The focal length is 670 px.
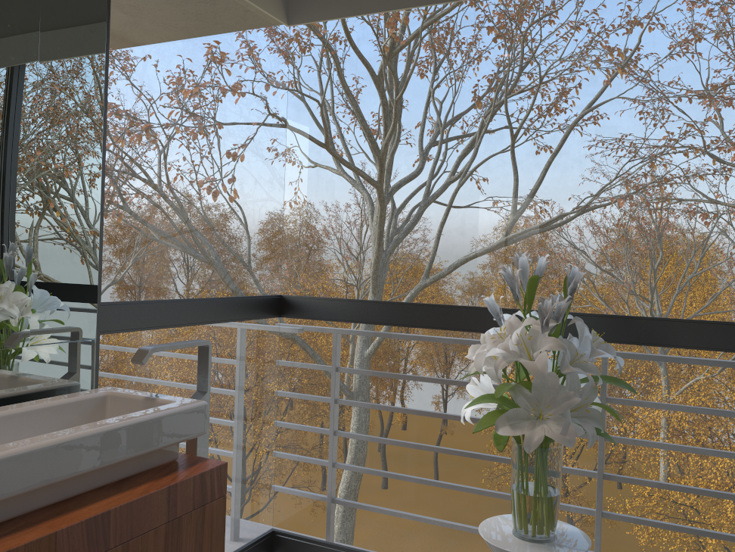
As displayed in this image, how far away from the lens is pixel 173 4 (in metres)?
7.36

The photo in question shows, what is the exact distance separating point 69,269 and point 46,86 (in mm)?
475

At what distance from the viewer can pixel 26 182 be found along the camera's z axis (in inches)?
64.8

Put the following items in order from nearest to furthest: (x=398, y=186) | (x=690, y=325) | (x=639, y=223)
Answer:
(x=690, y=325) < (x=398, y=186) < (x=639, y=223)

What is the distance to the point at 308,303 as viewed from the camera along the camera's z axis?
2.73m

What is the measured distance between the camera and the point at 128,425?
57.8 inches

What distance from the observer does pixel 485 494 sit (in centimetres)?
591

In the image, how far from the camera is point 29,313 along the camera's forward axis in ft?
5.48

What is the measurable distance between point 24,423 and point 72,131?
77 cm

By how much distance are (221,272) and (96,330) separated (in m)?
12.7

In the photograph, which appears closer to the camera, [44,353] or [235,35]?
[44,353]

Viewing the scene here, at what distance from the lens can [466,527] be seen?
6077 millimetres

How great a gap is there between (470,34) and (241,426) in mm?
4618

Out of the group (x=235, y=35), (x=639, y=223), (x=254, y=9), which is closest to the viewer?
(x=235, y=35)

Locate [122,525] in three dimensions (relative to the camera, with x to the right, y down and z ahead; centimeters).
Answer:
(-50, 51, 138)

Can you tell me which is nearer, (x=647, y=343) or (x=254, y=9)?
(x=647, y=343)

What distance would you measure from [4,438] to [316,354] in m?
13.8

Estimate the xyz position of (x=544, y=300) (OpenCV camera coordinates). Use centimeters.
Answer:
(46, 6, 175)

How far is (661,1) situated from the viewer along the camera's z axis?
4.09 metres

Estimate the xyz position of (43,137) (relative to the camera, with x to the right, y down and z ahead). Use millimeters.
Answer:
(-830, -354, 1705)

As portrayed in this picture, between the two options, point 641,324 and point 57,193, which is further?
point 641,324

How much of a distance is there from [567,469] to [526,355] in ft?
14.2

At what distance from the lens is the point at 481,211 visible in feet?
15.1
